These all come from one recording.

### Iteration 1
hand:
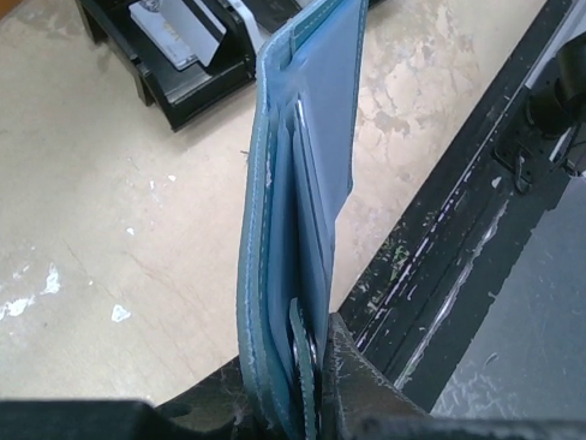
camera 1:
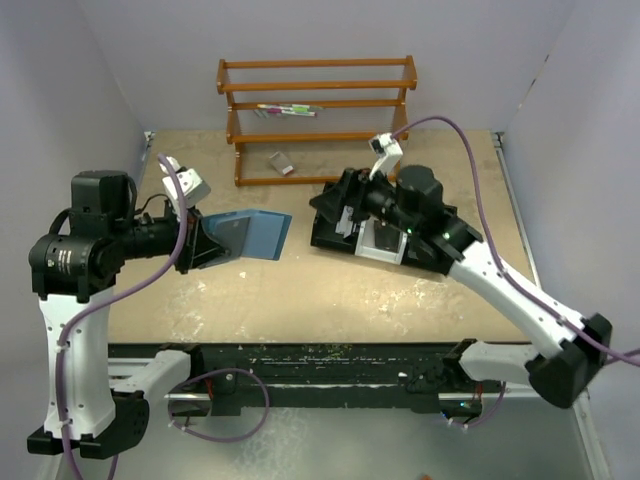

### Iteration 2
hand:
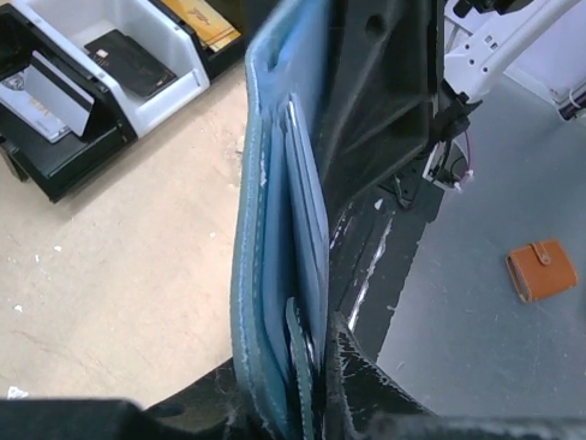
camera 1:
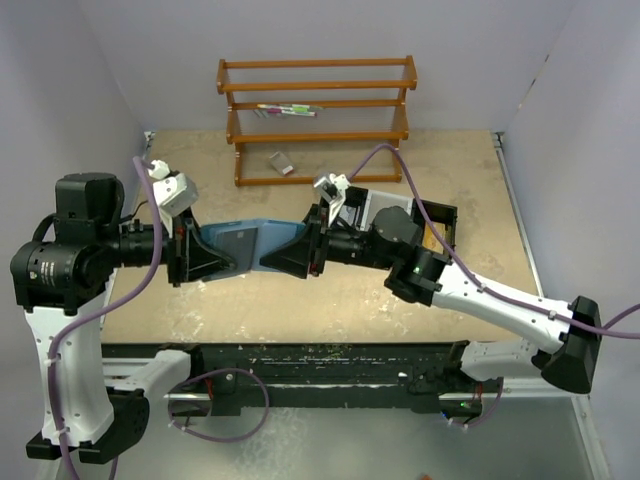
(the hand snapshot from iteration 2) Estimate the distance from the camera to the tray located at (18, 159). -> 0.480 m
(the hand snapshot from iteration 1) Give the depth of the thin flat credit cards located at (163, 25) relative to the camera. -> 0.558 m
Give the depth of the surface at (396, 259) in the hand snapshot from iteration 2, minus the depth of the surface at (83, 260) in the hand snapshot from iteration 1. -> 0.135 m
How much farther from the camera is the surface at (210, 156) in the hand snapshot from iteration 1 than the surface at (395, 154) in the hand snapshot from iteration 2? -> 0.328 m
